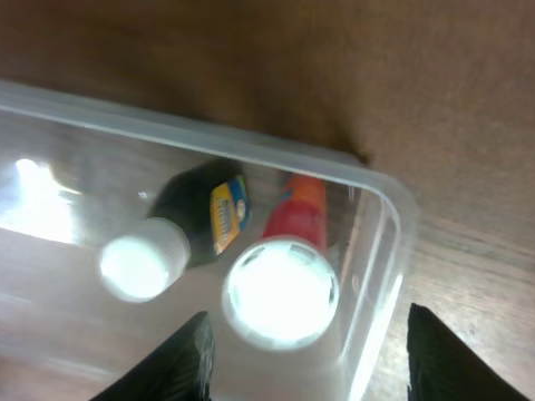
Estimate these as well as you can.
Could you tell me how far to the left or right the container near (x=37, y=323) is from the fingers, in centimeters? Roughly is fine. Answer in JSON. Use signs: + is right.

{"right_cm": -23}

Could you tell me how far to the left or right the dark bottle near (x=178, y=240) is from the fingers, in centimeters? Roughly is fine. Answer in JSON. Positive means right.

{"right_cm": -5}

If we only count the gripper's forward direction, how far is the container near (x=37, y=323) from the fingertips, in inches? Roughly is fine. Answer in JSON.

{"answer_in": 7}

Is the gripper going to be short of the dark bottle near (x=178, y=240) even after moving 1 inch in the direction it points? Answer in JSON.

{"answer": true}

